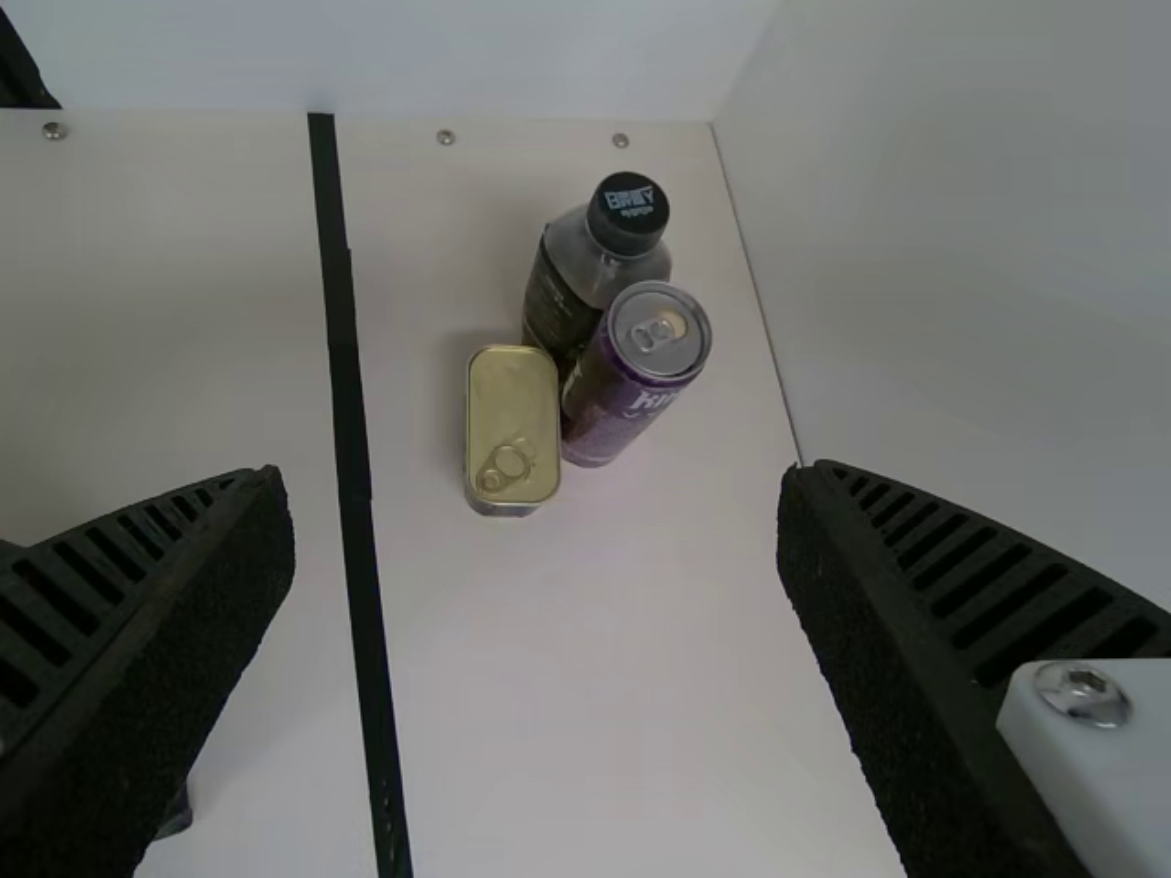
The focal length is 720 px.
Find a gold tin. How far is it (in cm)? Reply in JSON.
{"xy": [513, 419], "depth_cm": 43.3}
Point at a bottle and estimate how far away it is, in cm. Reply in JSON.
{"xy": [590, 266], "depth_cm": 38.1}
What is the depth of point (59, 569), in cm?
7.9
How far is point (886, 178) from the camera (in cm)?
42.3
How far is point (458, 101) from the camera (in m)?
0.537
